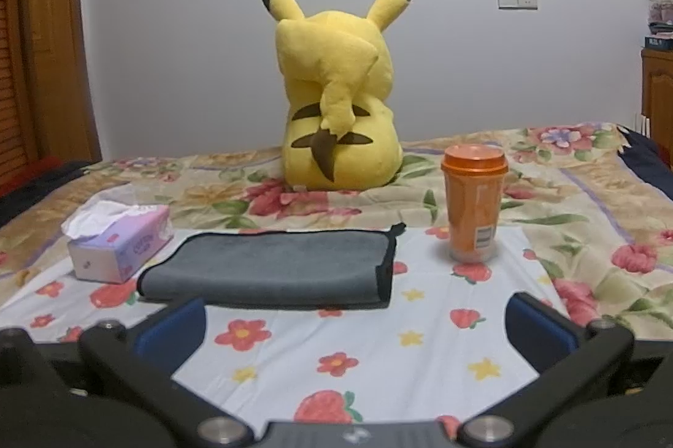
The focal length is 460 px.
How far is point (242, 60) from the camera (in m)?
1.850
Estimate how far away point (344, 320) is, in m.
0.455
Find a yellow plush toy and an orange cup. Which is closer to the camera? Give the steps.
Yellow plush toy: at (336, 66), depth: about 80.4 cm
Orange cup: at (476, 171), depth: about 51.2 cm
Comparison: 51.2 < 80.4
Closer to the camera: orange cup
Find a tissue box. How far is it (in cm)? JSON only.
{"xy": [111, 257], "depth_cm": 52.6}
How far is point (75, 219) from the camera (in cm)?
55.1
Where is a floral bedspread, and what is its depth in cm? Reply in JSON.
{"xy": [626, 254], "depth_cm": 56.1}
